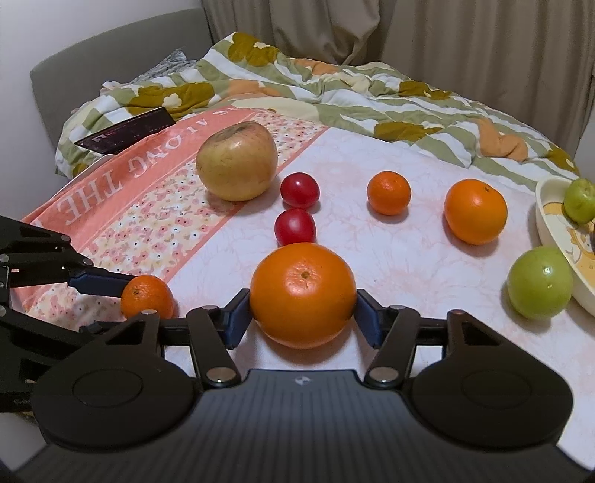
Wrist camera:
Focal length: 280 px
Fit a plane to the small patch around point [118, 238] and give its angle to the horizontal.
1 degree.
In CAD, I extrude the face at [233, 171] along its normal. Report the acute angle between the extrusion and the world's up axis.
76 degrees.
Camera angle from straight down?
41 degrees.
